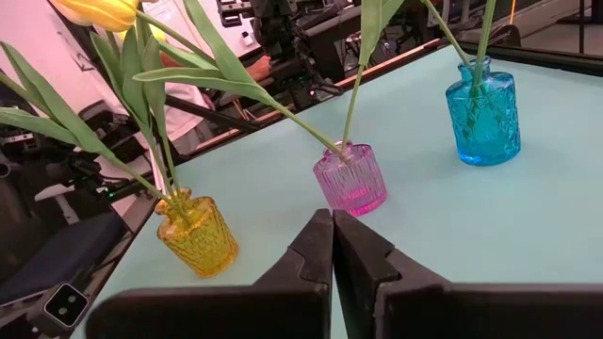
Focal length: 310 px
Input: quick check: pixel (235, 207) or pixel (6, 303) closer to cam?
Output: Pixel (235, 207).
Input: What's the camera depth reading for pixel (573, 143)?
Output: 30.7 cm.
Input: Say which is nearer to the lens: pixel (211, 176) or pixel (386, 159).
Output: Pixel (386, 159).
